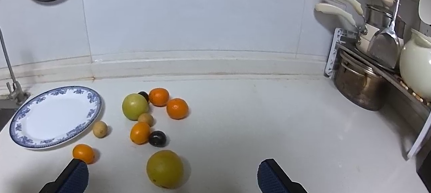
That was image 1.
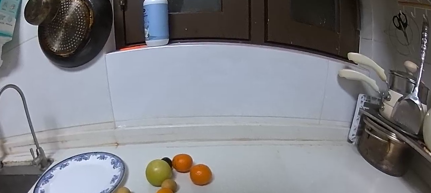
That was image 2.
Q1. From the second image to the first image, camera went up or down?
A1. Down

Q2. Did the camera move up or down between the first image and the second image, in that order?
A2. Up

